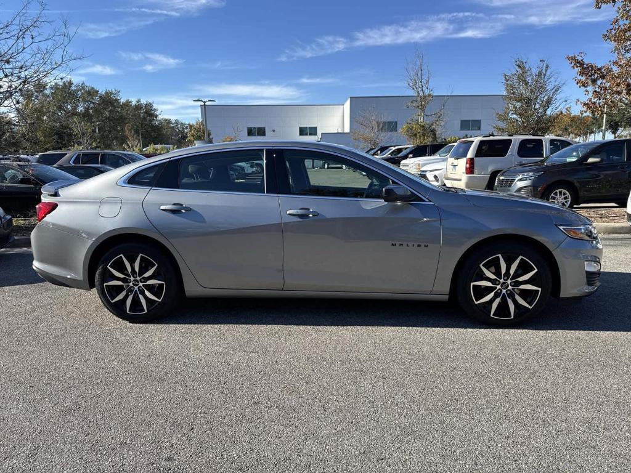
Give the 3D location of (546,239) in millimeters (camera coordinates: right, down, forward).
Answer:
(1956, 24, 3877)

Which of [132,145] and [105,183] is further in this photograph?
[132,145]

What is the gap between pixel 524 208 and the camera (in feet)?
12.9

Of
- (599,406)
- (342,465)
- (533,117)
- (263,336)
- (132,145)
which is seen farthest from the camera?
(132,145)

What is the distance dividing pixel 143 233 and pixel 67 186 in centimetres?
125

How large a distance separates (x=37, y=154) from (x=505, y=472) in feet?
57.0

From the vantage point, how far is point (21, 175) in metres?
9.47

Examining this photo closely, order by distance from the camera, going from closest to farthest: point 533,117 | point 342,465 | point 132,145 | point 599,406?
point 342,465, point 599,406, point 533,117, point 132,145

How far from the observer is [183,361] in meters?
3.47

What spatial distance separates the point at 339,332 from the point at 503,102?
56.4m

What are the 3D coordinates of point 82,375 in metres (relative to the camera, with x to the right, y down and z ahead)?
(-1.66, 0.99, 3.26)

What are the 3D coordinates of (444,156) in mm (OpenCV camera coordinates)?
(4565, -2822, 16172)

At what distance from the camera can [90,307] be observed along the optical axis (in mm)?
4680

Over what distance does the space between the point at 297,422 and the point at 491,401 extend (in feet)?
3.97

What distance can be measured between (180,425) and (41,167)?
9.38 meters

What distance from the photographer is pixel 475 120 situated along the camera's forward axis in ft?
178

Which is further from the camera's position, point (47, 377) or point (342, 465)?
point (47, 377)

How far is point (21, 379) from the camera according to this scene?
3.22m

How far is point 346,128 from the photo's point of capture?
56969 mm

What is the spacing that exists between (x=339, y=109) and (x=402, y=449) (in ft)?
200

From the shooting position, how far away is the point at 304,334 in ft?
13.0

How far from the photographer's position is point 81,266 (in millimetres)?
4195

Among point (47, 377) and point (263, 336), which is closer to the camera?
point (47, 377)
